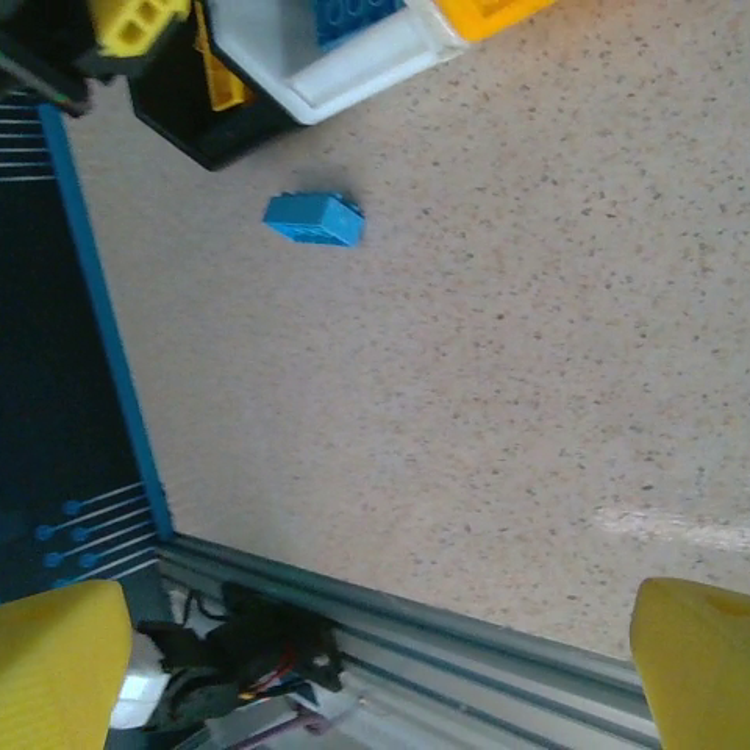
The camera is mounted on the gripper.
Check: the blue lego @ [307, 217] lies to the left of the end effector? Reply YES or NO.
YES

Along the gripper's pointing direction, how far is the fingertip plane from the white bin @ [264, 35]?
Approx. 31.0 cm.

What planar move lines the claw up with the white bin, no forward motion?
Roughly 6.0 cm to the left and 9.5 cm up.

Estimate how far from the lens the blue lego @ [307, 217] is.
37.0 cm.

